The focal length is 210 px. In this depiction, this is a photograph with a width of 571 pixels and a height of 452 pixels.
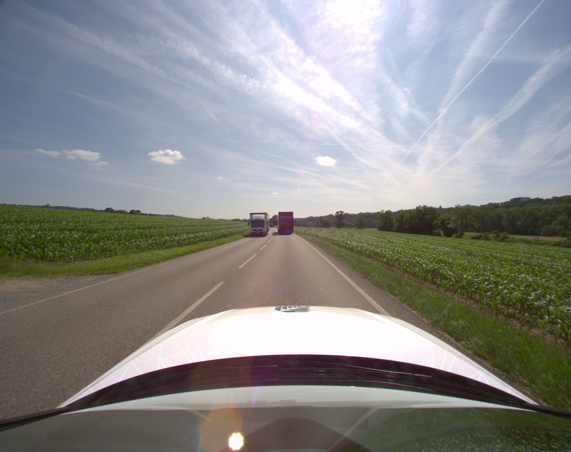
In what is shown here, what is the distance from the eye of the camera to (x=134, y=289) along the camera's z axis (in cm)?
539

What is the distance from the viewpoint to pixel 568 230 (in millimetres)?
44812

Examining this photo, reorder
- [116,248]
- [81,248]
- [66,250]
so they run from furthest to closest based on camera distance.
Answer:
[116,248], [81,248], [66,250]

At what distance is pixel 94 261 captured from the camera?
10479 mm

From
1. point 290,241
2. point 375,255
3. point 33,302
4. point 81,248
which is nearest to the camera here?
point 33,302

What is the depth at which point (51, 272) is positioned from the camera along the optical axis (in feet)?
24.2

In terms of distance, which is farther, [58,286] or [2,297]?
[58,286]

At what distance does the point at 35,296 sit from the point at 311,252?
1013 centimetres

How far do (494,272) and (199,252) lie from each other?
15157mm

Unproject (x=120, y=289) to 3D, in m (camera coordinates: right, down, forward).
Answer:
(-4.31, 1.64, 5.47)

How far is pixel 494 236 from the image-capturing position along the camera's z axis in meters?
67.4

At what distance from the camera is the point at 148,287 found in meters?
5.54

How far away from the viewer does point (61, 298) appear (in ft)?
15.9

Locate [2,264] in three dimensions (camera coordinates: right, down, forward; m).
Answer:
(-10.17, 1.37, 7.58)

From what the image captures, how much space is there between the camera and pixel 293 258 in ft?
33.1

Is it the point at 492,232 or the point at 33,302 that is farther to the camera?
the point at 492,232

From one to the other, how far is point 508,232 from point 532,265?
74018mm

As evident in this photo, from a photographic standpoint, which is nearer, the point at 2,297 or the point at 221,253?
the point at 2,297

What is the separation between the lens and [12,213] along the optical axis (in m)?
25.4

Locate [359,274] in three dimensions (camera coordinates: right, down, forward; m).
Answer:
(2.17, 1.50, 6.58)

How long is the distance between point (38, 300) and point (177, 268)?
365 cm

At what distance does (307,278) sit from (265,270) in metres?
1.79

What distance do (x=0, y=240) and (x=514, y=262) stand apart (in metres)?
27.0
